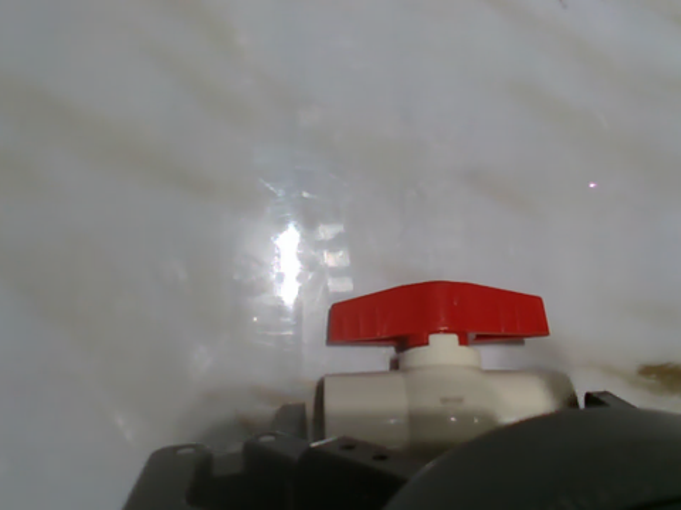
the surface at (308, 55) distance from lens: 0.242 m
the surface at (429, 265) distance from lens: 0.235 m
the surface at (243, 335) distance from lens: 0.224 m
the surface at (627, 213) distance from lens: 0.247 m
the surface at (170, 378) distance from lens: 0.219 m
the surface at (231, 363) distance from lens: 0.222 m
